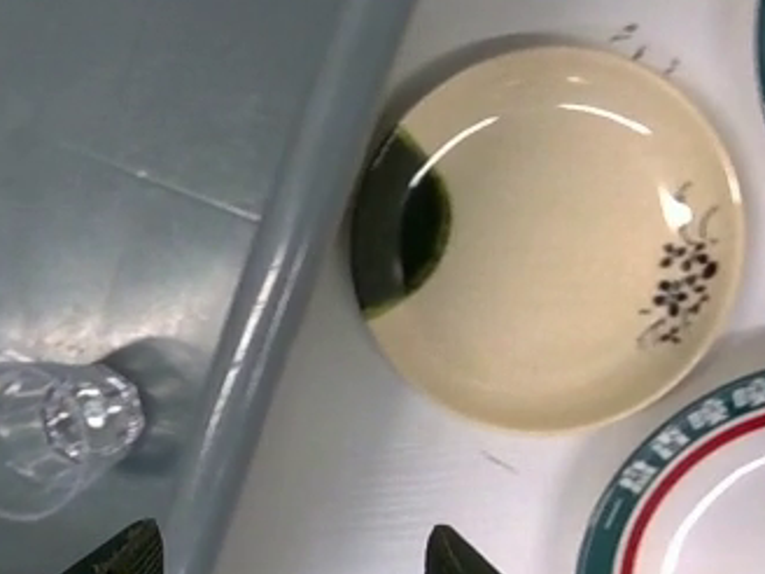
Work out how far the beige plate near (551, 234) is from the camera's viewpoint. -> 37.1 cm
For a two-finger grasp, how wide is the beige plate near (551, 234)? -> 15.1 cm
